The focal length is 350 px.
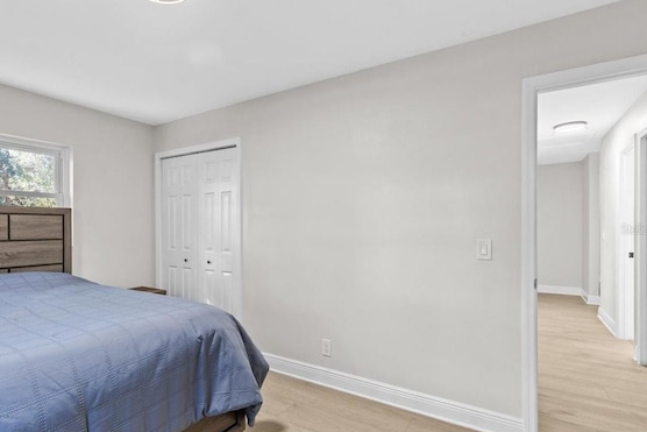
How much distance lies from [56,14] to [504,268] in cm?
292

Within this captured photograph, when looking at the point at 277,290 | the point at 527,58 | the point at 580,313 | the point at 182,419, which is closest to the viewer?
the point at 182,419

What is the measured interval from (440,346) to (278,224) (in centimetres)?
157

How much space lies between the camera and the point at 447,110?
234 centimetres

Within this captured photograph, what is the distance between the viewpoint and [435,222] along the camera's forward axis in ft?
7.71

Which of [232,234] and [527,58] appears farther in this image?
[232,234]

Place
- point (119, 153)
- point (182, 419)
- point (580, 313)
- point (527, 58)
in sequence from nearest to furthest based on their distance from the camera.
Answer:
point (182, 419) → point (527, 58) → point (119, 153) → point (580, 313)

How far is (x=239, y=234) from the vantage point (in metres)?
3.23

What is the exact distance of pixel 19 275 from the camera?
2.44 metres

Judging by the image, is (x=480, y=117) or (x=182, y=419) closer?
(x=182, y=419)

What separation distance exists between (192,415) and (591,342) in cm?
413

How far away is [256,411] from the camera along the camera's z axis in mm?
1825

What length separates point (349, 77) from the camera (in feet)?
8.86

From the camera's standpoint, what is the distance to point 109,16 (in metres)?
1.92

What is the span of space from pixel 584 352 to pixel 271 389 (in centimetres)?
309

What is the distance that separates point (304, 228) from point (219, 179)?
113cm

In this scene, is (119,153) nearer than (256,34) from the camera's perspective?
No

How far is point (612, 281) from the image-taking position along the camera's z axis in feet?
14.4

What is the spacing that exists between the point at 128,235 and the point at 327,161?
92.9 inches

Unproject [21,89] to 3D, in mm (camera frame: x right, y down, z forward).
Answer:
(-2523, -1058, 2837)

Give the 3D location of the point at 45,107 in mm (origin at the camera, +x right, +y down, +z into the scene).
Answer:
(-2454, -955, 3007)

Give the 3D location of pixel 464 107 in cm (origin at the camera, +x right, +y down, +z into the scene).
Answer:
(89, -68, 228)

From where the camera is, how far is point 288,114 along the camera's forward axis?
9.76 ft
